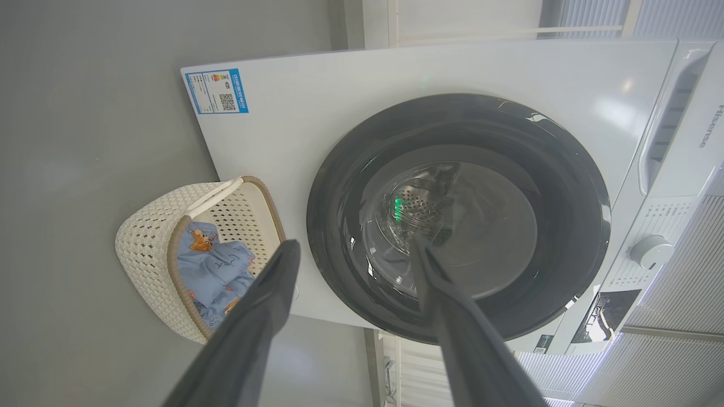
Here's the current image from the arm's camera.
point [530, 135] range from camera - 35.5 cm
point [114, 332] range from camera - 38.5 cm
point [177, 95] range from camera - 46.7 cm
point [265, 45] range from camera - 70.0 cm
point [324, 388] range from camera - 121.2 cm
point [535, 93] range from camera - 34.6 cm
